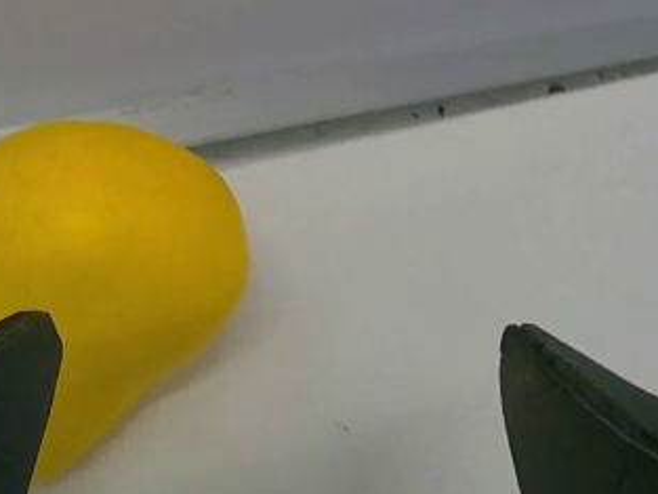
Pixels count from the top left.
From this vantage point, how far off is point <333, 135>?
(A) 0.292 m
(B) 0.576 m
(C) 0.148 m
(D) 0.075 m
A
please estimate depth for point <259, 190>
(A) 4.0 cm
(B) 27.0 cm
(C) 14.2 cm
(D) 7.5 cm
B
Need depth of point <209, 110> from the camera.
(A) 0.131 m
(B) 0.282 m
B
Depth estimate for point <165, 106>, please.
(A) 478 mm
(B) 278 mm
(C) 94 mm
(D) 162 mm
B
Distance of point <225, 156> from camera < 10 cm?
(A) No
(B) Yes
A
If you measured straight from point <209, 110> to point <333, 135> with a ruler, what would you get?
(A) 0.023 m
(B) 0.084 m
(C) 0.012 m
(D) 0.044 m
D
